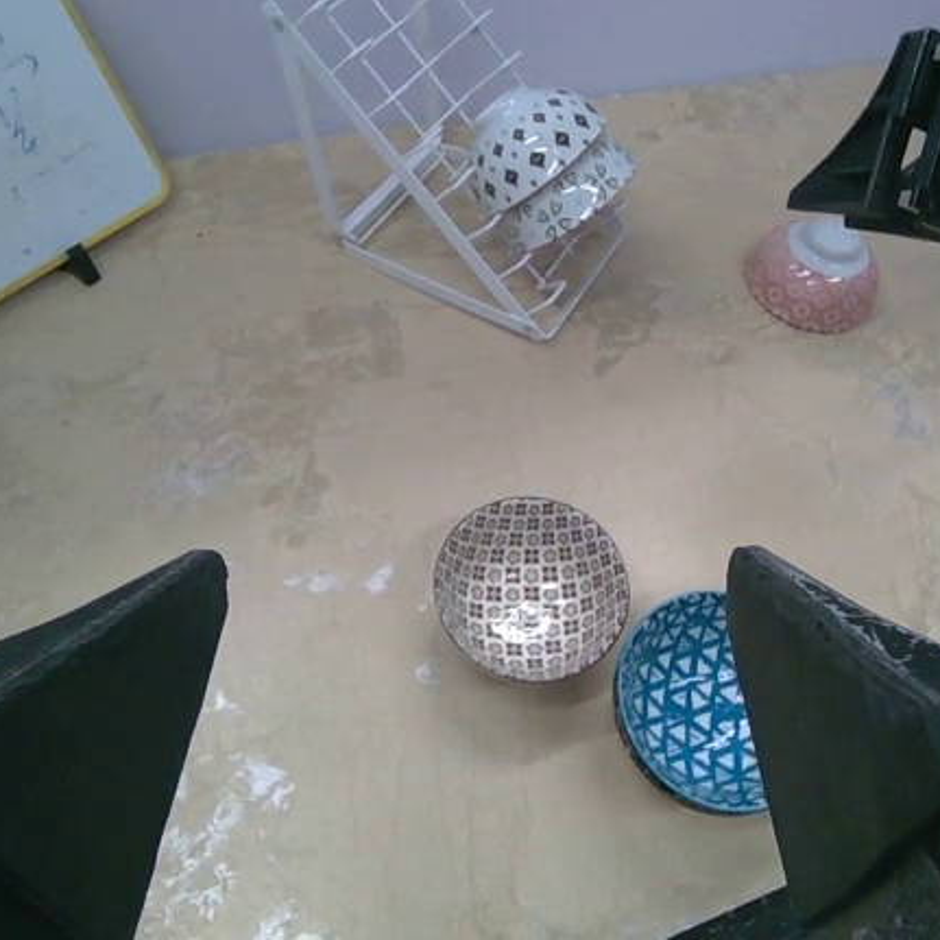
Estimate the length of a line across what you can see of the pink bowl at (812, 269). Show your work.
Physical span ~ 10.8 cm
Edges: (744, 275), (877, 275)
Apparent span = 877 - 744 = 133 px
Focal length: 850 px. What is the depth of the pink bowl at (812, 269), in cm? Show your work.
Depth = focal length * physical span / apparent span = 850 * 10.8 / 133 = 69.0 cm
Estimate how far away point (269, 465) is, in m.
0.591
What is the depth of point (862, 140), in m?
0.499
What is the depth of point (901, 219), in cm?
52.5
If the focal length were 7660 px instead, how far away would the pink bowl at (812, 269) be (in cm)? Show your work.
Depth = focal length * physical span / apparent span = 7660 * 10.8 / 133 = 622.0 cm
